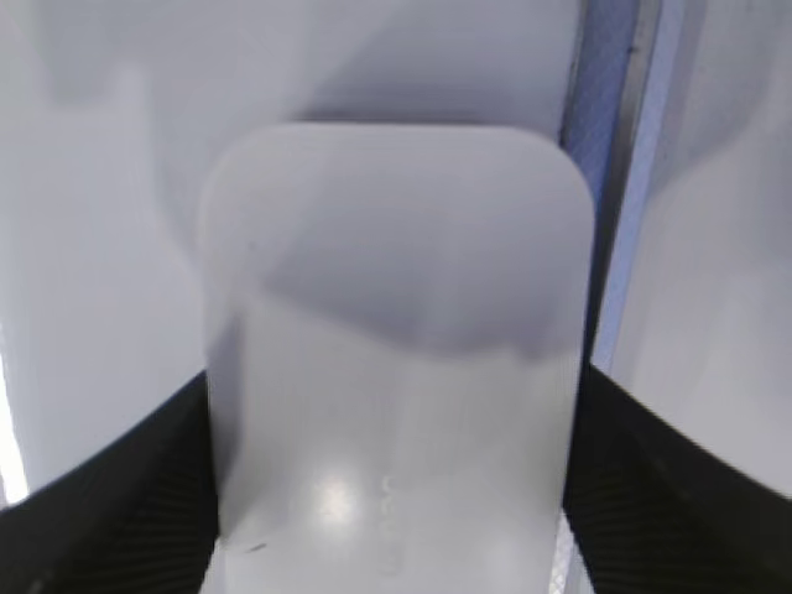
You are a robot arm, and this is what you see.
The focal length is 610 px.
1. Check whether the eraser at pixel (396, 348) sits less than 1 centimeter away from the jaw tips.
nope
